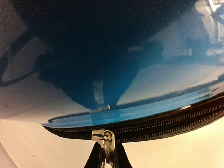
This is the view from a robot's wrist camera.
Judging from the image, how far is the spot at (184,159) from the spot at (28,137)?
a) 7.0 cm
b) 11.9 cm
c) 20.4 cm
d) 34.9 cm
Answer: d) 34.9 cm
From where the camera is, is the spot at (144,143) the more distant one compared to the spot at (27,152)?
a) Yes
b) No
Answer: b) No
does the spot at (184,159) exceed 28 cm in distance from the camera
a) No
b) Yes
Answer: a) No
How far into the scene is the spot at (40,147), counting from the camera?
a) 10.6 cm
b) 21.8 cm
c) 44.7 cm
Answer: b) 21.8 cm
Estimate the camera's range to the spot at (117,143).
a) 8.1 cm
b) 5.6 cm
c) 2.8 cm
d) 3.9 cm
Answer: a) 8.1 cm
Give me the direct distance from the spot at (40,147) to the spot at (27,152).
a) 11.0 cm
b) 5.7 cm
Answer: b) 5.7 cm
